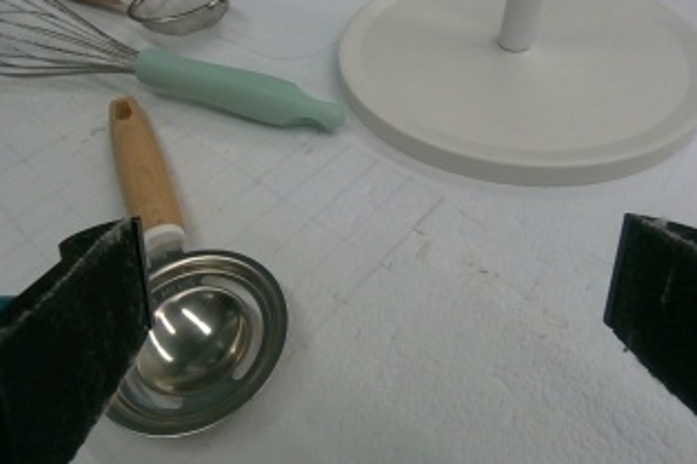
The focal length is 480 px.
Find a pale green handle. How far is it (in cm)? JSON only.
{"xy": [249, 94], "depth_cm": 25.8}
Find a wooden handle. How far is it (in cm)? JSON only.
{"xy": [152, 200], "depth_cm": 20.8}
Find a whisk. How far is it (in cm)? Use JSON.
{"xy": [16, 34], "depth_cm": 36.7}
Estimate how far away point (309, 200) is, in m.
0.227
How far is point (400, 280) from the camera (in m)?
0.195
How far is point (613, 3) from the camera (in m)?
0.295
